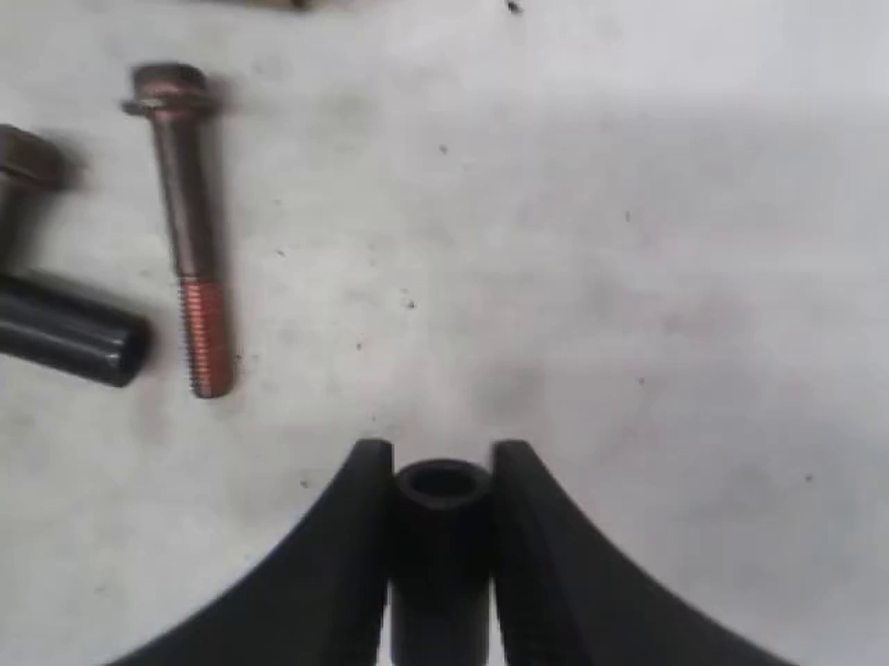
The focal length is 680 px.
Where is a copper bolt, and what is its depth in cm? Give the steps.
Location: (188, 224)
Endpoints: (168, 63), (188, 379)
Size in pixels = sqrt((188 - 168)^2 + (379 - 63)^2) = 317 px
Real size ≈ 7.2 cm
Distance = focal length * real size / size in pixels = 680 * 7.2 / 317 = 15.4 cm
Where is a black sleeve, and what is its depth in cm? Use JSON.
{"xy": [442, 557], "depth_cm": 10.1}
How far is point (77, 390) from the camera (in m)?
0.164
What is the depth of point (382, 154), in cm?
16.0
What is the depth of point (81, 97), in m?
0.157
